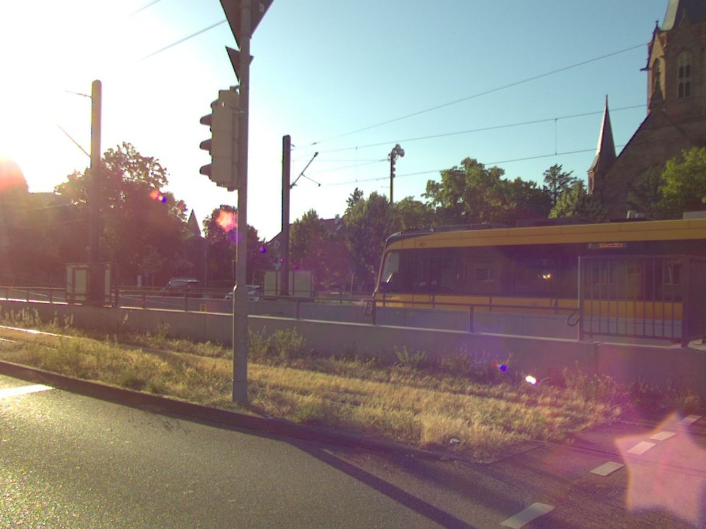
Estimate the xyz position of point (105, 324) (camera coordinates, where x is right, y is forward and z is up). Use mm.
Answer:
(-7076, 17373, -1662)

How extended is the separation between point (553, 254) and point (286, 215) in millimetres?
10538

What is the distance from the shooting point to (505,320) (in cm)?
1796

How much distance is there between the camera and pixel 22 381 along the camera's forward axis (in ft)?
29.2

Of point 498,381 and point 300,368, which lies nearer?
point 498,381

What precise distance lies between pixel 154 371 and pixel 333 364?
119 inches

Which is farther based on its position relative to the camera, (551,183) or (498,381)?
(551,183)

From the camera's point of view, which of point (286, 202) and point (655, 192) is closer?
point (286, 202)

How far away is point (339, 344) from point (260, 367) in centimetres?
185

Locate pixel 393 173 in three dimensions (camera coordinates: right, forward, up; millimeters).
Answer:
(3240, 49692, 7059)

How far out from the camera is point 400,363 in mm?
10559

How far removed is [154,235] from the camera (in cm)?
7882

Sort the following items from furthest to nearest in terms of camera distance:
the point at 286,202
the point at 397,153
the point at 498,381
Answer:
the point at 397,153
the point at 286,202
the point at 498,381

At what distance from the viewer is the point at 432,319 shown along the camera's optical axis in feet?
64.1

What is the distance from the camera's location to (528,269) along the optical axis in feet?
62.4

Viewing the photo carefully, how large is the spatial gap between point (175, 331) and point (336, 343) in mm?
5400

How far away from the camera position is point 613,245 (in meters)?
17.4

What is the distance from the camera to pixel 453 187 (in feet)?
256

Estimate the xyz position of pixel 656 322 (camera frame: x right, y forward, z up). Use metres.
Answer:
(7.38, 15.38, -1.37)

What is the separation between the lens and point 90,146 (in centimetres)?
1832

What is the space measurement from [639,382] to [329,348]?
5.44 m

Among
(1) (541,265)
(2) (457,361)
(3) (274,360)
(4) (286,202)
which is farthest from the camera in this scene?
(4) (286,202)

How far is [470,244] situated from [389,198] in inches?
1161
